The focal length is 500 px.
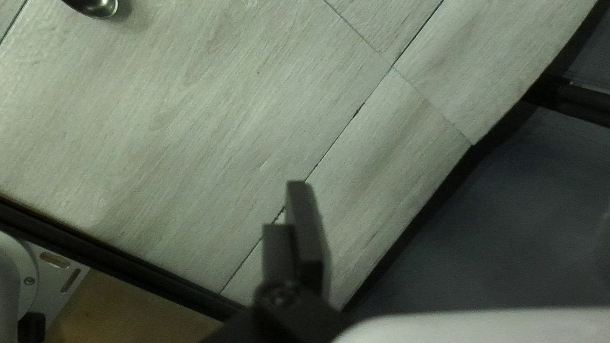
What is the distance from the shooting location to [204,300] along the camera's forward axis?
52.5cm

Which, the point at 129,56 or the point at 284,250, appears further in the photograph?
the point at 129,56

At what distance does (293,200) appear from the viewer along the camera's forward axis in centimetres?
13.4

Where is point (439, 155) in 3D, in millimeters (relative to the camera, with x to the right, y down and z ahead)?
(155, -17, 605)

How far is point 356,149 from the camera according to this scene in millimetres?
552

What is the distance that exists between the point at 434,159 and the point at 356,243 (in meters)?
0.133

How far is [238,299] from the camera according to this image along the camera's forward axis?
22.18 inches

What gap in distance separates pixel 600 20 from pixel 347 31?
0.394 meters

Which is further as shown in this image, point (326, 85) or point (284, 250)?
point (326, 85)

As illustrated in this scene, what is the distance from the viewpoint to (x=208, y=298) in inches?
20.77

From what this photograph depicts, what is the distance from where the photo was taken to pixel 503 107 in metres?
0.615

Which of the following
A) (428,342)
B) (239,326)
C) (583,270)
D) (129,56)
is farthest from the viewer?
(583,270)

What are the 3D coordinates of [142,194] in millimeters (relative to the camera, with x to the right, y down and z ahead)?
(-156, 22, 467)

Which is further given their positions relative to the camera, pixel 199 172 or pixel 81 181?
pixel 199 172

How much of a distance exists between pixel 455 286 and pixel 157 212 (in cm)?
38.6

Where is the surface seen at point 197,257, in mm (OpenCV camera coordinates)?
(-115, 92, 520)

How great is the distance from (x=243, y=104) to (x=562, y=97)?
17.44 inches

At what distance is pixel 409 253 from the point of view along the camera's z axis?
696 mm

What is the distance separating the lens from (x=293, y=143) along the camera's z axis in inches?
20.31

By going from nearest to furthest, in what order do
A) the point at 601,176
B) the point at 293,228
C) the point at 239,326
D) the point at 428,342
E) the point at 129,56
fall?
the point at 428,342 < the point at 239,326 < the point at 293,228 < the point at 129,56 < the point at 601,176

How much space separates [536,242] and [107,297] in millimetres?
492

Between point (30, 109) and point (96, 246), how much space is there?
13.9 centimetres

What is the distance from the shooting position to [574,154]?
2.125 ft
